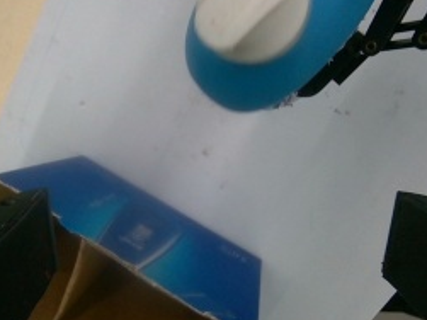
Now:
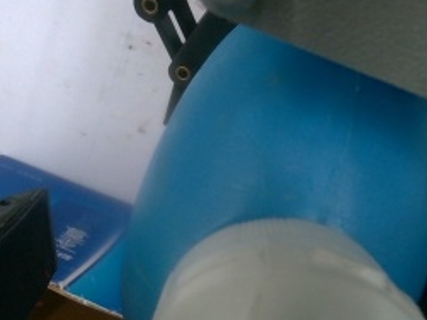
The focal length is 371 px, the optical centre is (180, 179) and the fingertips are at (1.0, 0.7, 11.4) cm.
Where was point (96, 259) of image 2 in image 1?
[161, 253]
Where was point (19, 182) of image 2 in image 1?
[97, 182]
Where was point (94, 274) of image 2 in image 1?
[160, 265]
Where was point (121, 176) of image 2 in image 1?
[184, 191]
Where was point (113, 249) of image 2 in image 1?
[174, 246]
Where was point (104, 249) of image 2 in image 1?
[168, 245]
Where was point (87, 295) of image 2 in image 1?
[156, 279]
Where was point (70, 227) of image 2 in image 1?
[140, 224]
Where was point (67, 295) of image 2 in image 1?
[140, 276]
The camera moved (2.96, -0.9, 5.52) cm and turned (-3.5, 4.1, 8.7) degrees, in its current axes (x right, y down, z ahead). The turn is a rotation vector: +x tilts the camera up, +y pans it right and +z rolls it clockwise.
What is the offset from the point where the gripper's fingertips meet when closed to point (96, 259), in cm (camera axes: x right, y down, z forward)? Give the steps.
Match in image 1: (161, 253)
Lens distortion: small
Without the rotation = (161, 253) rotated by (3.5, -4.1, -8.7) degrees = (144, 234)
Parallax in x = 144 - 96 = 48 px
Pixels from centre = 144 - 180 = -36 px
Depth = (focal length × move right - pixels from centre × move ahead) / parallax = (371 × 2.96 - (-36) × 5.52) / 48 = (1098.16 - (-198.72)) / 48 = 1296.88 / 48 = 27.0 cm
Right of the camera = (x - centre x) × depth / focal length = (96 - 180) × 27.0 / 371 = -6.1 cm
Down from the camera = (y - centre y) × depth / focal length = (259 - 179) × 27.0 / 371 = 5.8 cm
Offset = (right, down, depth) - fingertips = (-6.1, 5.8, 27.0) - (1.0, 0.7, 11.4) = (-7.1, 5.1, 15.6) cm
Would the fingertips close on that exact spot? no
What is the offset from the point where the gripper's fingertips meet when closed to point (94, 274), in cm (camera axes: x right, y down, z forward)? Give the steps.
Match in image 1: (160, 265)
Lens distortion: small
Without the rotation = (160, 265) rotated by (3.5, -4.1, -8.7) degrees = (145, 246)
Parallax in x = 145 - 94 = 51 px
Pixels from centre = 145 - 180 = -35 px
Depth = (focal length × move right - pixels from centre × move ahead) / parallax = (371 × 2.96 - (-35) × 5.52) / 51 = (1098.16 - (-193.2)) / 51 = 1291.36 / 51 = 25.3 cm
Right of the camera = (x - centre x) × depth / focal length = (94 - 180) × 25.3 / 371 = -5.9 cm
Down from the camera = (y - centre y) × depth / focal length = (274 - 179) × 25.3 / 371 = 6.5 cm
Offset = (right, down, depth) - fingertips = (-5.9, 6.5, 25.3) - (1.0, 0.7, 11.4) = (-6.9, 5.8, 13.9) cm
Would the fingertips close on that exact spot? no
